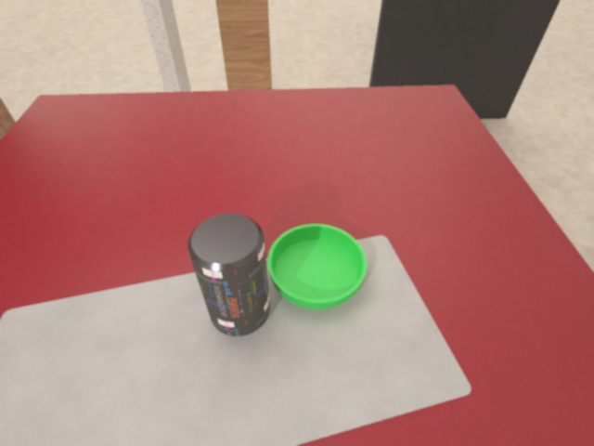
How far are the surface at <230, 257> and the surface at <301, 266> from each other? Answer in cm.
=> 15.5 cm.
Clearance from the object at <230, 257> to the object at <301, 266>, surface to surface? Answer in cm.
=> 1.0 cm.
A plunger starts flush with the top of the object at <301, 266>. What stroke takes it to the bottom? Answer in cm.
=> 2.1 cm.
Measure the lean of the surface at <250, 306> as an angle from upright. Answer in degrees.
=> 0 degrees.
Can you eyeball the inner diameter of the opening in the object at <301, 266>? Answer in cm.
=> 10.5 cm.
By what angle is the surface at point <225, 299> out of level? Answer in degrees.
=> 90 degrees.
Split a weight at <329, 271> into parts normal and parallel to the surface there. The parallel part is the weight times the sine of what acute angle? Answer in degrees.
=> 0 degrees.
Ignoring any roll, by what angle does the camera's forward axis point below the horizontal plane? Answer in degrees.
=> 47 degrees.
